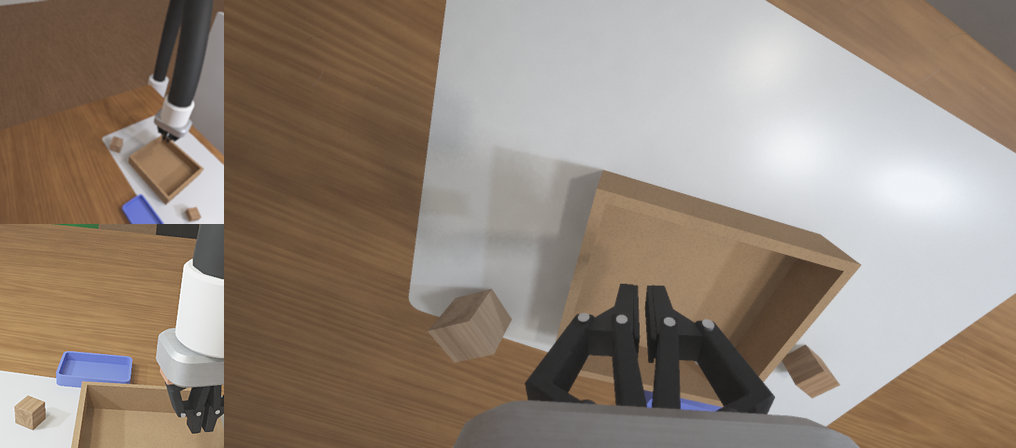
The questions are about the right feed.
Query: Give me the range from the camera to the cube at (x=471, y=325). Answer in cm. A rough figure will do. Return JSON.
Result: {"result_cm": 19}
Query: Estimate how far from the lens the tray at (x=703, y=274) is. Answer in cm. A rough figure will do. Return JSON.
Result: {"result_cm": 21}
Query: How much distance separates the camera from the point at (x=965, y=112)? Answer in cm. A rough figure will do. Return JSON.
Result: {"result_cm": 16}
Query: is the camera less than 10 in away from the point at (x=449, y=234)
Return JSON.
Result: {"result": true}
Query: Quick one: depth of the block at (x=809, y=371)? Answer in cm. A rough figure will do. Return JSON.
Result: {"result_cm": 22}
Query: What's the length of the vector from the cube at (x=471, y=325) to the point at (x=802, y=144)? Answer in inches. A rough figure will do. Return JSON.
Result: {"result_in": 10}
